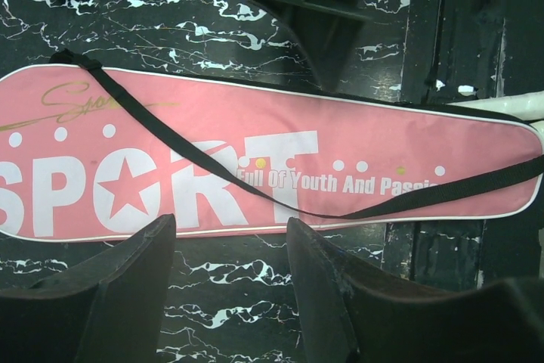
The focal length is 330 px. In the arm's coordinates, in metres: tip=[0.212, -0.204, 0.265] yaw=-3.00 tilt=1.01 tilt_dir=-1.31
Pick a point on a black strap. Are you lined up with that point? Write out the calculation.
Black strap: pixel (514, 174)
Where the gripper would land, going straight down: (268, 224)
Error right in the image ~ 0.248 m
Error up in the image ~ 0.053 m
Image right, in the arm's axes = (cos(yaw), sin(yaw)) = (cos(-3.00), sin(-3.00)) = (-0.990, -0.141)
Image up, in the arm's axes = (-sin(yaw), cos(yaw)) = (0.141, -0.990)
Move = error right * image right + error up * image up = 0.248 * (-0.990, -0.141) + 0.053 * (0.141, -0.990) = (-0.238, -0.087) m
New position = tip + move = (0.212, -0.204) + (-0.238, -0.087) = (-0.026, -0.291) m
Length of the move = sqrt((-0.238)**2 + (-0.087)**2) = 0.253 m
Lined up (within 0.02 m)? 0.253 >= 0.02, so no
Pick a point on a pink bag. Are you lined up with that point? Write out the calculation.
Pink bag: pixel (335, 162)
Where the gripper would land, going straight down: (268, 224)
Error right in the image ~ 0.073 m
Error up in the image ~ 0.068 m
Image right, in the arm's axes = (cos(yaw), sin(yaw)) = (cos(-3.00), sin(-3.00)) = (-0.990, -0.141)
Image up, in the arm's axes = (-sin(yaw), cos(yaw)) = (0.141, -0.990)
Move = error right * image right + error up * image up = 0.073 * (-0.990, -0.141) + 0.068 * (0.141, -0.990) = (-0.063, -0.078) m
New position = tip + move = (0.212, -0.204) + (-0.063, -0.078) = (0.149, -0.282) m
Length of the move = sqrt((-0.063)**2 + (-0.078)**2) = 0.100 m
Lined up (within 0.02 m)? 0.100 >= 0.02, so no
